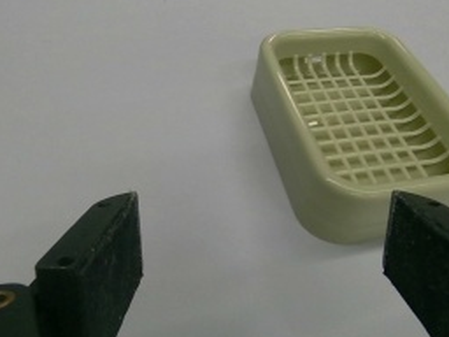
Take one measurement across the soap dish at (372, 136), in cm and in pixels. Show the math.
True size: about 8.8 cm
Opposite edges: (275, 157), (444, 94)
Size in pixels = sqrt((444 - 275)^2 + (157 - 94)^2) = 180 px
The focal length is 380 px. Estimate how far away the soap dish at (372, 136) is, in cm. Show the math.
Depth = focal length * true size / size in pixels = 380 * 8.8 / 180 = 18.6 cm
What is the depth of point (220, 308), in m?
0.150
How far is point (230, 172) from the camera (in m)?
0.193
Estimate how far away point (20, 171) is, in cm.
18.6
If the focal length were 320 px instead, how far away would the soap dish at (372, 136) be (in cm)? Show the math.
Depth = focal length * true size / size in pixels = 320 * 8.8 / 180 = 15.6 cm
